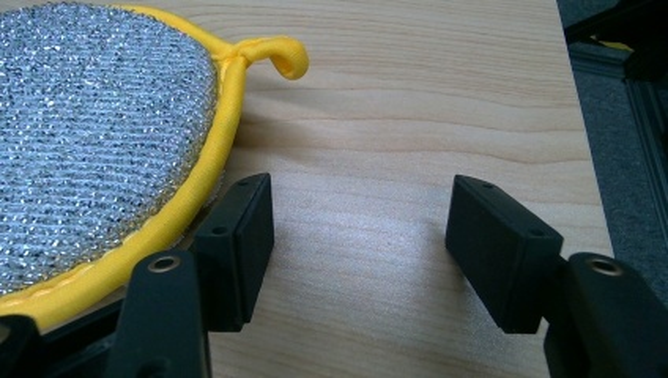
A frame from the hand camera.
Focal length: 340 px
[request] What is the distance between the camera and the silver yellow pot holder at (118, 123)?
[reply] 0.096 m
